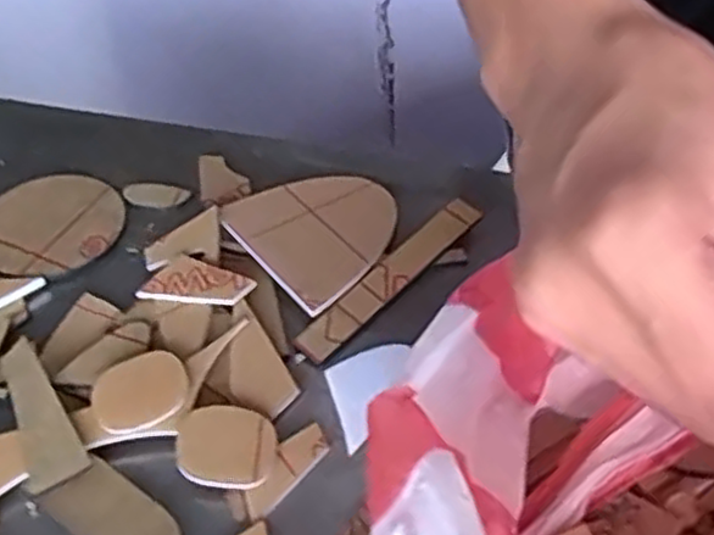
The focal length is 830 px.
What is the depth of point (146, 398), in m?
0.327
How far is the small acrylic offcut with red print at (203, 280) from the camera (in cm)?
36.9
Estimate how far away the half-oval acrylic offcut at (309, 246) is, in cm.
39.4
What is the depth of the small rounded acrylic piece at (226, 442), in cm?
31.5
